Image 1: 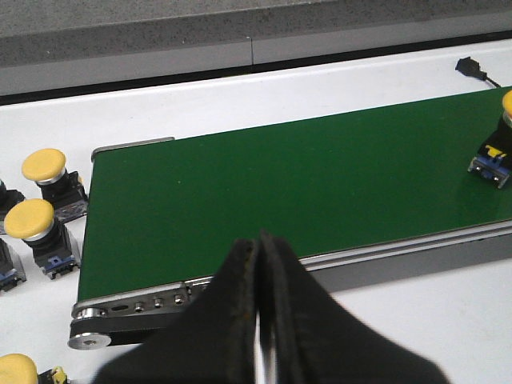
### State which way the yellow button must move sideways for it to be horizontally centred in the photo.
right

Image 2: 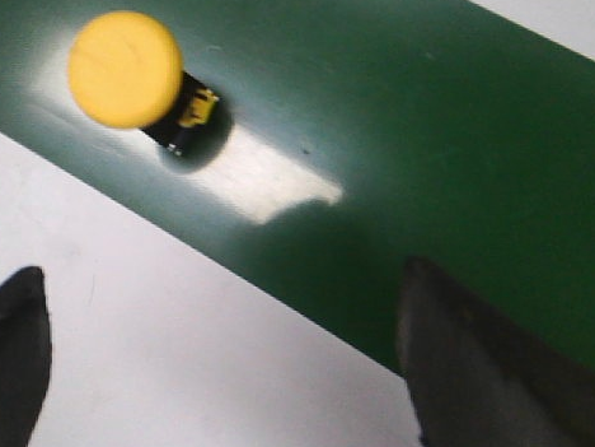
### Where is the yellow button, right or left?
left

